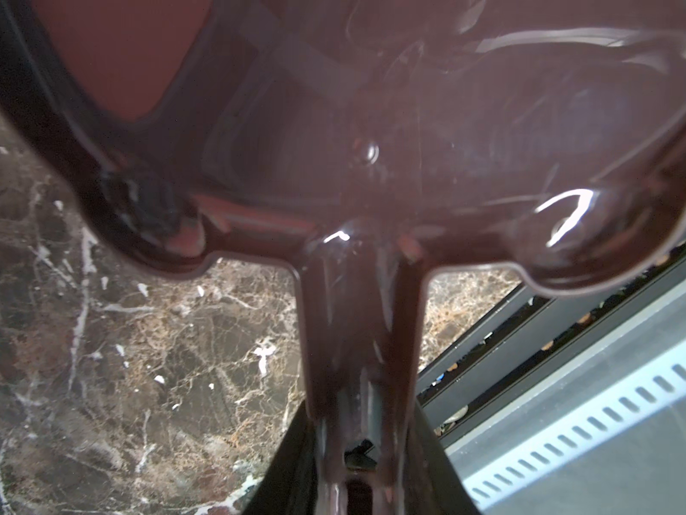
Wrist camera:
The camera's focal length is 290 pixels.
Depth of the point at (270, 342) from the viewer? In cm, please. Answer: 18.7 centimeters
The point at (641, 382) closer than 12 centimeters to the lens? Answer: No
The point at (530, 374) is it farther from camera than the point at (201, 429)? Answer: No
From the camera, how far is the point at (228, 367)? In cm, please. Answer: 20.0 centimeters
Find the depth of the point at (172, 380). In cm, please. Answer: 21.2 centimeters
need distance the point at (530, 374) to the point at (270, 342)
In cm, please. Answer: 16.3 centimeters
